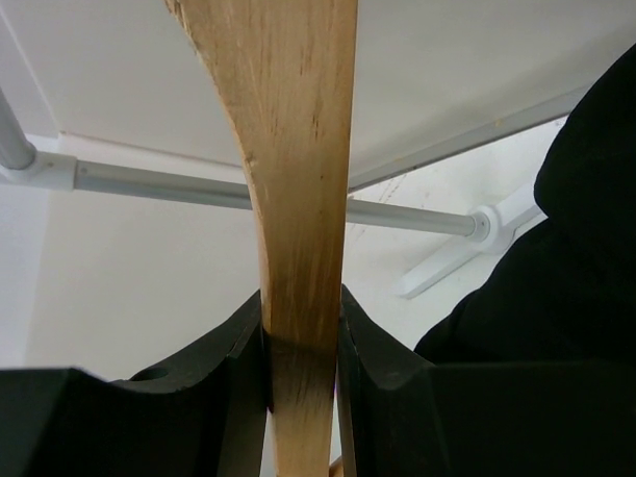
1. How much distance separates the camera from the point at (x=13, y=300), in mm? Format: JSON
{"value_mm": 685}
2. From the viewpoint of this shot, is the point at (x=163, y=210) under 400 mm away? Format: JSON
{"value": false}
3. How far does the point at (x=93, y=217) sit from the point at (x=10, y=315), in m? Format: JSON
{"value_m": 0.207}
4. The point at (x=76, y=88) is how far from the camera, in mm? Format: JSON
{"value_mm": 549}
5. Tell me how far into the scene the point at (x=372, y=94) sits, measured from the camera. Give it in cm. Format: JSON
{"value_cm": 47.7}
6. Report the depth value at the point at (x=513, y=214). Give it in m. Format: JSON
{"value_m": 0.458}
